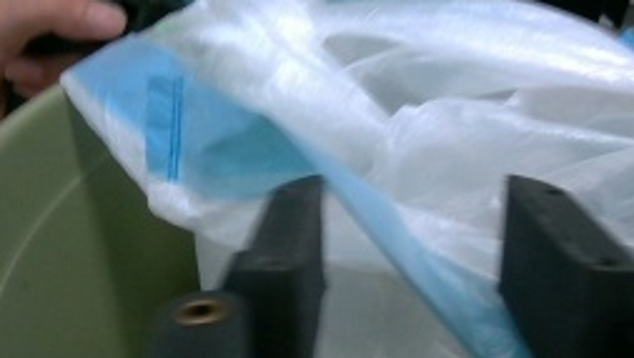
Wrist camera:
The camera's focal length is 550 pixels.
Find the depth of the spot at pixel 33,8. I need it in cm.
25.6 centimetres
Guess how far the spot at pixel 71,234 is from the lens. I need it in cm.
20.2 centimetres
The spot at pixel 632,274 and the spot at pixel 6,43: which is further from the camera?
The spot at pixel 6,43
